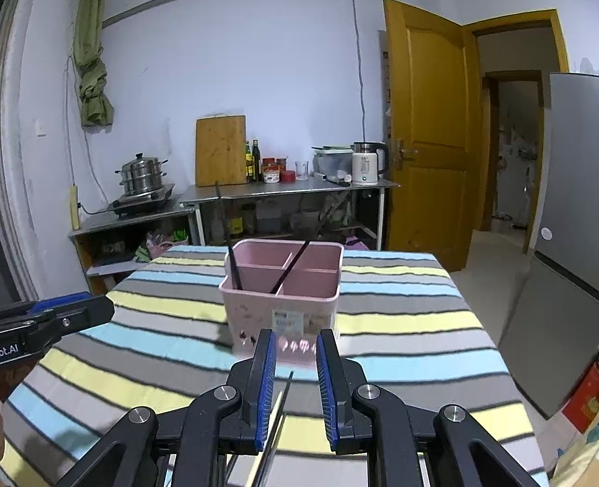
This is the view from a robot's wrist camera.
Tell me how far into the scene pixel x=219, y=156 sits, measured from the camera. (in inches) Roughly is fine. 64 in.
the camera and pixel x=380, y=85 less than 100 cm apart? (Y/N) N.
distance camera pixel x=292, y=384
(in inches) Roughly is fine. 12 in.
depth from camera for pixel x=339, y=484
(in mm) 189 mm.
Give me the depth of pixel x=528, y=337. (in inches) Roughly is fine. 35 in.
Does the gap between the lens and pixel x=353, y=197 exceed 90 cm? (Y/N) Y.
